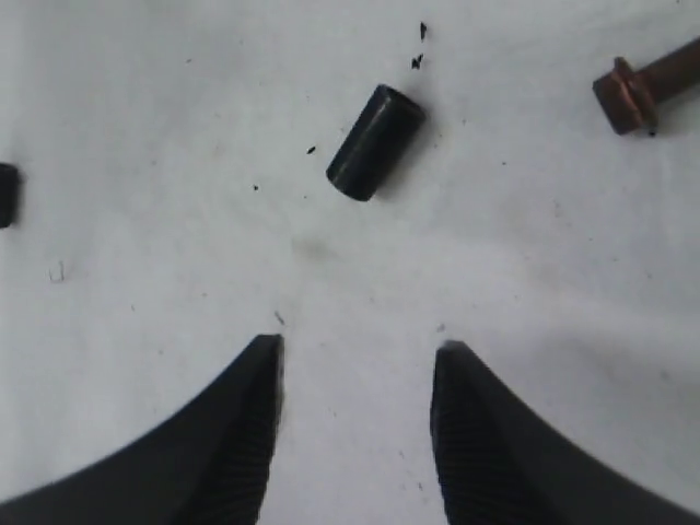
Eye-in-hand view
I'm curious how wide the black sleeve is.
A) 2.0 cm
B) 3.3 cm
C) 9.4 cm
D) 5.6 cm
A) 2.0 cm
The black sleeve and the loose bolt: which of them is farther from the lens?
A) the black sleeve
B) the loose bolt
A) the black sleeve
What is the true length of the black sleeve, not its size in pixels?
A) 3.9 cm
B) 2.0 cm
A) 3.9 cm
